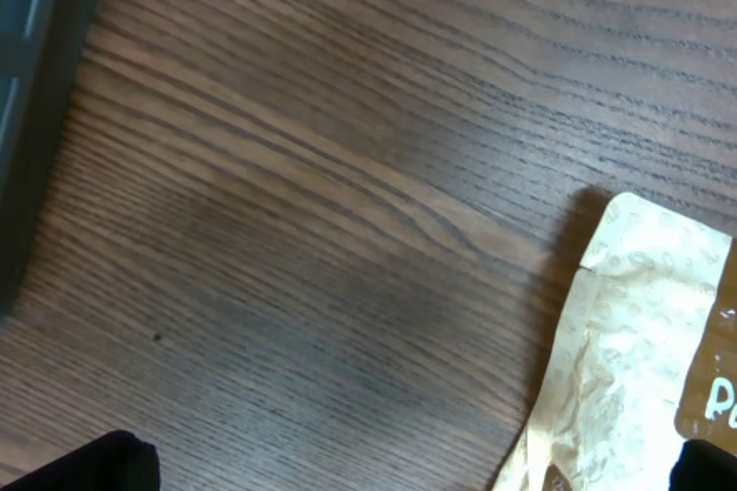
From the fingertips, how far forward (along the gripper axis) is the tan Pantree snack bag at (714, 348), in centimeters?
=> 7.4 cm.
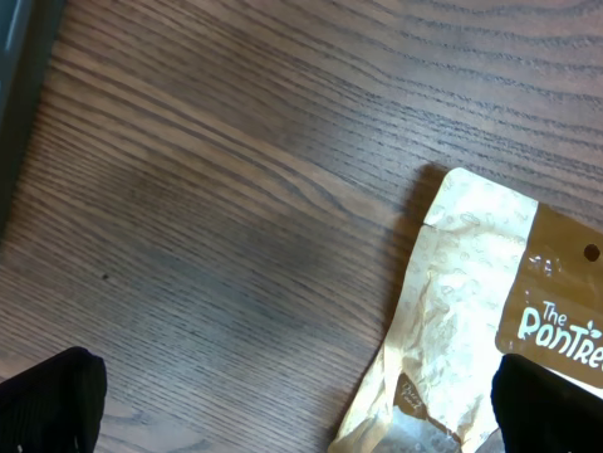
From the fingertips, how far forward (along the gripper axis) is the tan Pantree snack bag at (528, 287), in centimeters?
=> 7.4 cm.
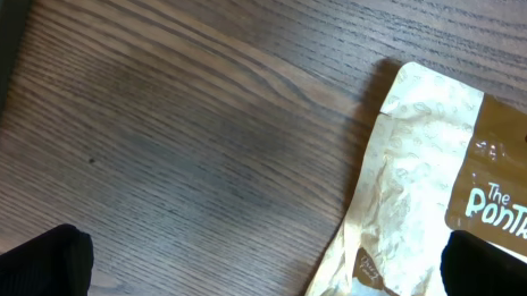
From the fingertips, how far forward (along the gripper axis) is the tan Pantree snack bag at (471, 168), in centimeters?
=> 7.4 cm.
